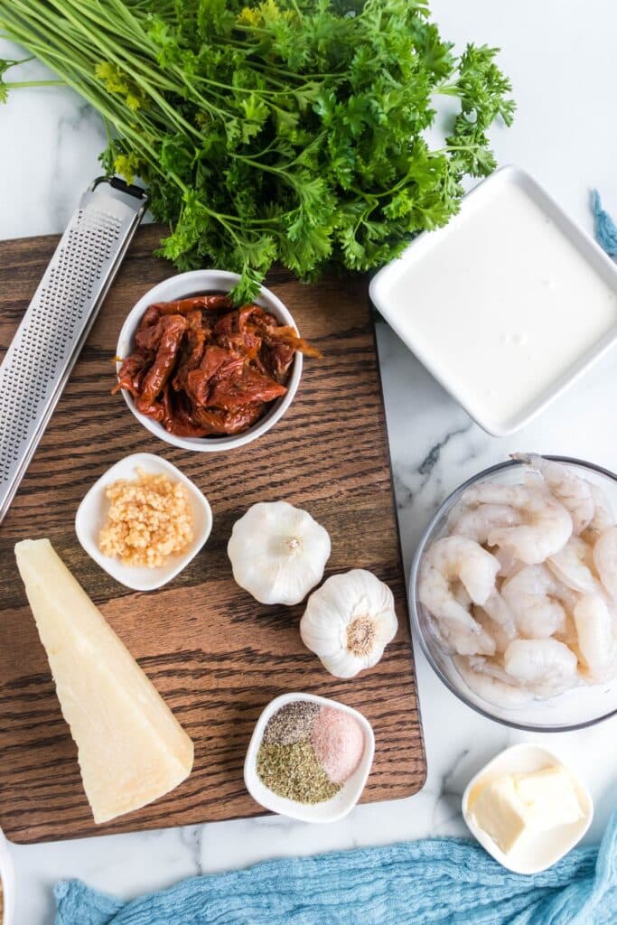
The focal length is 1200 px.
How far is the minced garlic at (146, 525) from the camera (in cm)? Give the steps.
Edges: (147, 472), (147, 568)
Physical span: about 5.2 cm
Span in pixels = 568 - 472 = 96 px
Distance = focal length * physical span / span in pixels = 1200 * 5.2 / 96 = 65.0 cm
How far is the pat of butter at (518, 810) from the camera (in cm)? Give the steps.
Edges: (476, 826), (573, 781)
Physical span: about 6.2 cm
Span in pixels = sqrt((573 - 476)^2 + (826 - 781)^2) = 107 px
Distance = focal length * physical span / span in pixels = 1200 * 6.2 / 107 = 69.5 cm
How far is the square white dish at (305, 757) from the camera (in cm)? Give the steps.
Edges: (245, 756), (374, 756)
Physical span: about 7.2 cm
Span in pixels = 374 - 245 = 129 px
Distance = focal length * physical span / span in pixels = 1200 * 7.2 / 129 = 67.0 cm
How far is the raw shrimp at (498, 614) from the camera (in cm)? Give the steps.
Edges: (489, 596), (515, 636)
Physical span: about 2.5 cm
Span in pixels = sqrt((515 - 489)^2 + (636 - 596)^2) = 48 px
Distance = focal length * physical span / span in pixels = 1200 * 2.5 / 48 = 62.5 cm
